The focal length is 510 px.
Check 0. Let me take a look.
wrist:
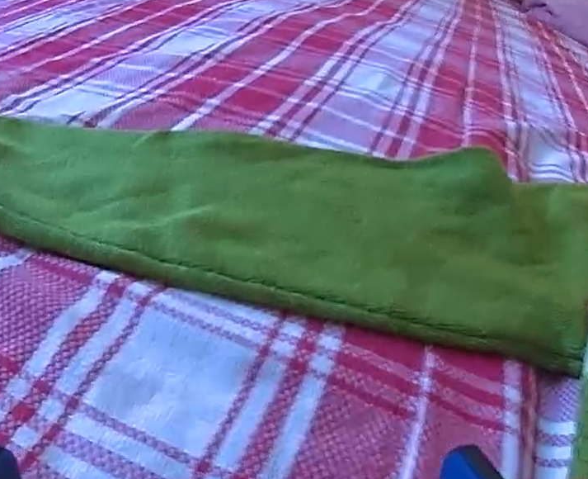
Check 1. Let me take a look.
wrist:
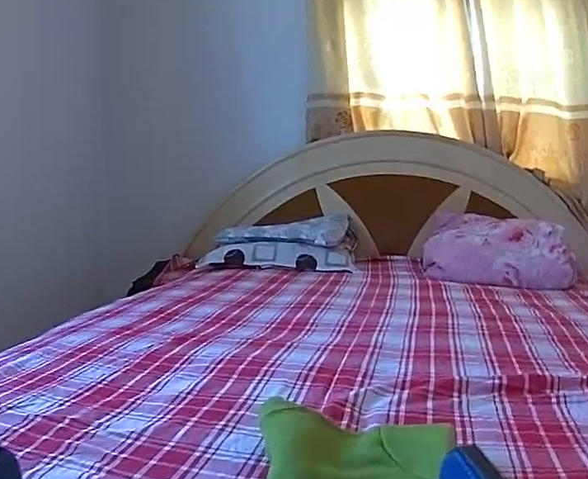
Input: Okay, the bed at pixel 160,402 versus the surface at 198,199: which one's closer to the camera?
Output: the bed at pixel 160,402
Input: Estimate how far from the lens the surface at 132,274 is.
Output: 2497 mm
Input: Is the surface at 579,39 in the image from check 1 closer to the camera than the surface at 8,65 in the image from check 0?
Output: no
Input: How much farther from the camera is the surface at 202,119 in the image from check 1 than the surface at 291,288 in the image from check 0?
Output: 2178 mm
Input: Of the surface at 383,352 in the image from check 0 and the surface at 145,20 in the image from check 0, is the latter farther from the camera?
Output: yes
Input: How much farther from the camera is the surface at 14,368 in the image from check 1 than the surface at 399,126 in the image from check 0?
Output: 456 mm
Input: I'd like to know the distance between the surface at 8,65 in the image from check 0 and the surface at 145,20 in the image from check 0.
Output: 172 mm
